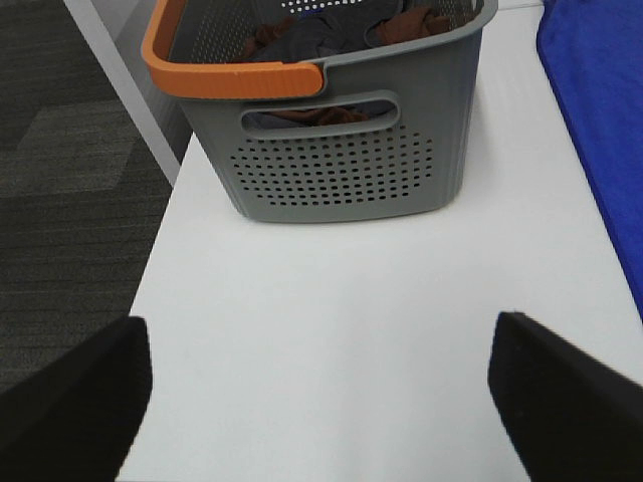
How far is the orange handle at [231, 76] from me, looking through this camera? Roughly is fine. Its depth is about 33 centimetres.
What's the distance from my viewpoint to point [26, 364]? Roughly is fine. It's 132 centimetres away.
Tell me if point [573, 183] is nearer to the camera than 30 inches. yes
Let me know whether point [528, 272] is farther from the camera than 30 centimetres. yes
